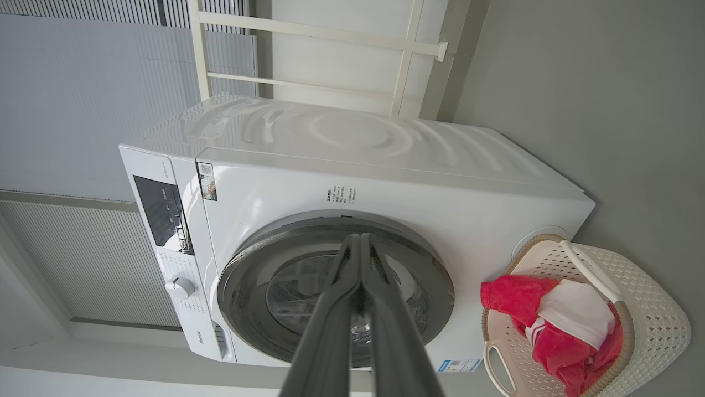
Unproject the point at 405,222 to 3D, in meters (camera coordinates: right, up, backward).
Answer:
(0.094, -0.043, -0.491)

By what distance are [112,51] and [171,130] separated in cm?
119.1

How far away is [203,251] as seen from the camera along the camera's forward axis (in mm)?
517

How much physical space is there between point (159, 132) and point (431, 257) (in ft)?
1.78

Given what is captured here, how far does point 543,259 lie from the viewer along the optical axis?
500mm

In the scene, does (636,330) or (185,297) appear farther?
(185,297)

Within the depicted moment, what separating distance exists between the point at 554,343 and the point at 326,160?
0.49 m

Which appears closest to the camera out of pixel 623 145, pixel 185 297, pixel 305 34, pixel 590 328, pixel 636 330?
pixel 636 330

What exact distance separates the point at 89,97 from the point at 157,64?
0.41 meters

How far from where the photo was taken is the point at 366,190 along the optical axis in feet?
1.51

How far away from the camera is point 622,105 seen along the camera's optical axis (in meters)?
0.49

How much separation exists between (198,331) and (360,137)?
2.062ft

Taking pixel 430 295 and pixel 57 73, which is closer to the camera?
pixel 430 295

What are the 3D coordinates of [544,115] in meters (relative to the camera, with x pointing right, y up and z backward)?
(0.476, 0.206, -0.686)

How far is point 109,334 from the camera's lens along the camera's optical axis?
1937mm

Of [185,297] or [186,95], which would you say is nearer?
[185,297]

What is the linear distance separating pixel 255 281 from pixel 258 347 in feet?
0.66

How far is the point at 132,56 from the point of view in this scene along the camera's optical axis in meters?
1.25

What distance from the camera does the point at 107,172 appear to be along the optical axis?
149.9 centimetres

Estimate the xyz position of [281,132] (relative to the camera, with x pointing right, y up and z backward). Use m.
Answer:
(-0.152, 0.138, -0.586)

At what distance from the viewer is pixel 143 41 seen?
1.23 m

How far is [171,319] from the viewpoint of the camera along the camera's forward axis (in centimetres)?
201.1

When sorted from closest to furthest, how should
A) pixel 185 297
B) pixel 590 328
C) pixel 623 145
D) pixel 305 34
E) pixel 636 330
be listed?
pixel 636 330 < pixel 590 328 < pixel 623 145 < pixel 185 297 < pixel 305 34
